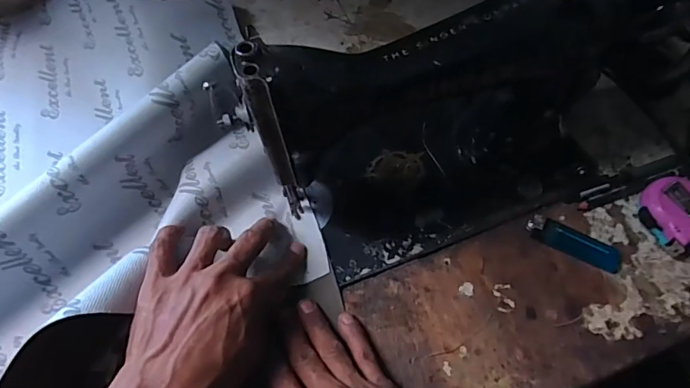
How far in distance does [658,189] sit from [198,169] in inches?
16.60

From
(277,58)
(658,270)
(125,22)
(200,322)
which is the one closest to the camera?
(277,58)

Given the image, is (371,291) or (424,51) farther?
(371,291)

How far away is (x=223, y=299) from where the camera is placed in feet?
1.09

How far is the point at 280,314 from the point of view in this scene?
39.2cm

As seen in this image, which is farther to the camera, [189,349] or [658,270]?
[658,270]

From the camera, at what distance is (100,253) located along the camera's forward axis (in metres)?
0.45

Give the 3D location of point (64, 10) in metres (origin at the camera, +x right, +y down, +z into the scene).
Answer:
(-0.342, -0.229, 0.591)

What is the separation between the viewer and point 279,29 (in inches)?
22.38

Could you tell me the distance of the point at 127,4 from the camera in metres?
0.54

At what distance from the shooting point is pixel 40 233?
1.365ft

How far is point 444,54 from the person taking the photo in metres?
0.31

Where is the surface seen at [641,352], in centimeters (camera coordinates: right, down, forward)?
(24.5, 13.0, 36.2)

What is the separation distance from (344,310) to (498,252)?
15.0 centimetres

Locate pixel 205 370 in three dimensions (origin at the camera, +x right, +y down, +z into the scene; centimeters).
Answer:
(-8.8, 11.3, 31.1)

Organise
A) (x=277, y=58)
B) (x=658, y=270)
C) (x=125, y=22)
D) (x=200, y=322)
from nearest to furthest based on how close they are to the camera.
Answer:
1. (x=277, y=58)
2. (x=200, y=322)
3. (x=658, y=270)
4. (x=125, y=22)

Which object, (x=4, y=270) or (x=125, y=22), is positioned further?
(x=125, y=22)

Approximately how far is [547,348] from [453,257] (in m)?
0.11

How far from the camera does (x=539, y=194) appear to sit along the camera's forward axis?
1.434 feet

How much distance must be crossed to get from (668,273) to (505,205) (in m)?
0.15

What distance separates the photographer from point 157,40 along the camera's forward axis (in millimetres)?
523

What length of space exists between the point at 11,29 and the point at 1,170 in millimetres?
223

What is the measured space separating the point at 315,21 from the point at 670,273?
47.5cm
